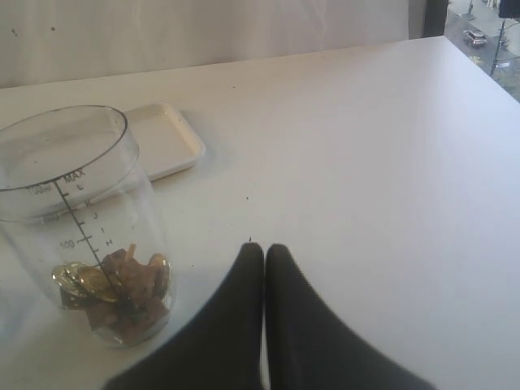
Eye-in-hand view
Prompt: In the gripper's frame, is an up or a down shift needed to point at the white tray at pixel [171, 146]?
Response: Down.

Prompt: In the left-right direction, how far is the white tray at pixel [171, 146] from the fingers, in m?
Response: Left: 0.109 m.

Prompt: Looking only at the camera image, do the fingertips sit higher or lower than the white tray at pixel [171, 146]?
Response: Lower.

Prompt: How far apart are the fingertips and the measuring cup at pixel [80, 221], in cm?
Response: ~12.8 cm.

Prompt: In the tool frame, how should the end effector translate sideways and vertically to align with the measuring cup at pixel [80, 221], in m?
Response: Left: 0.092 m, then down: 0.020 m.

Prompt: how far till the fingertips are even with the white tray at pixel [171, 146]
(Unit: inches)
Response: ~15.4 in.

